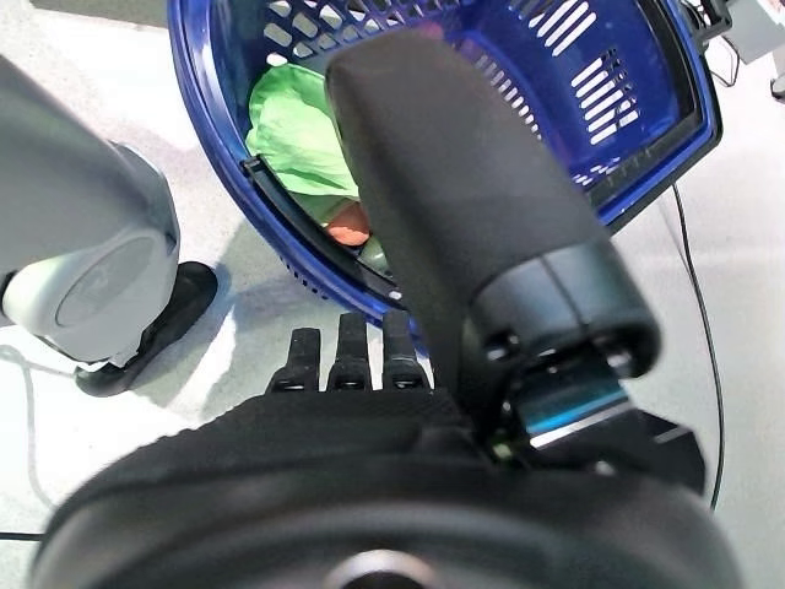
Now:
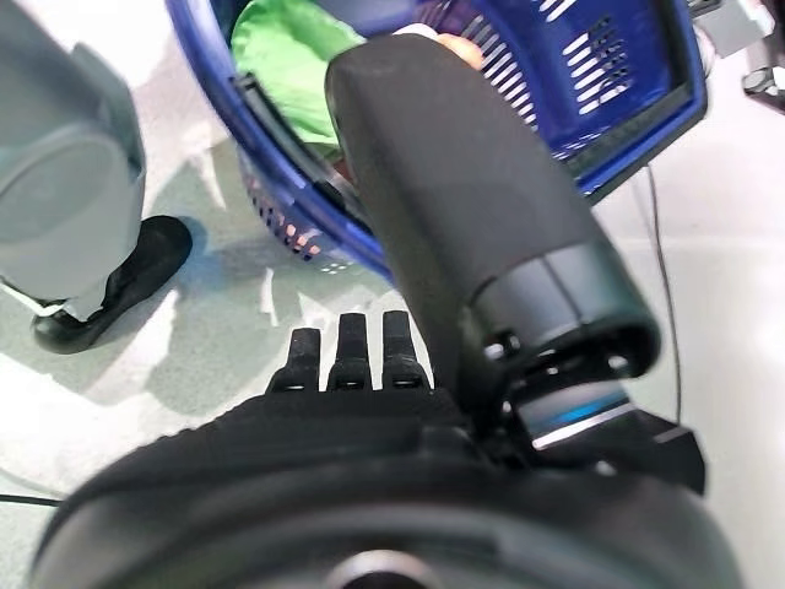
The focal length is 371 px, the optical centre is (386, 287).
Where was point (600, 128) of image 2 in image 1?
[611, 159]
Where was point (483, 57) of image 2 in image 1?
hidden
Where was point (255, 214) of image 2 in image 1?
[276, 257]
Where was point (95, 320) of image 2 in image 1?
[131, 365]
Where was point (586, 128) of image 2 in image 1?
[598, 158]
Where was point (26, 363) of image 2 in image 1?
[70, 406]
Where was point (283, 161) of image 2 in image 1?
[290, 233]
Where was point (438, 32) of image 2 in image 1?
hidden
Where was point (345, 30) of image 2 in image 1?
hidden
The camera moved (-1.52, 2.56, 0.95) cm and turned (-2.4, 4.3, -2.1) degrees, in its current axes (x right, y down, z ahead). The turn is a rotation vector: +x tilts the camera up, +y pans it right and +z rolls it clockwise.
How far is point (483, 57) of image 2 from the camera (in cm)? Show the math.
Same point in image 1: hidden, so can't triangulate
Estimated depth ≈ 50.9 cm
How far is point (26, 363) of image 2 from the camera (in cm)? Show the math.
Same point in image 1: (70, 406)
Lens distortion: small
With the camera's turn undone = (70, 406) rotated by (2.4, -4.3, 2.1) degrees = (19, 384)
Parallax in y = 384 - 363 = 21 px
Pixels from centre = 384 - 287 = 97 px
Depth = (focal length × move down - pixels from centre × move ahead) / parallax = (371 × 2.56 - 97 × 0.95) / 21 = (949.76 - 92.15) / 21 = 857.61 / 21 = 40.8 cm
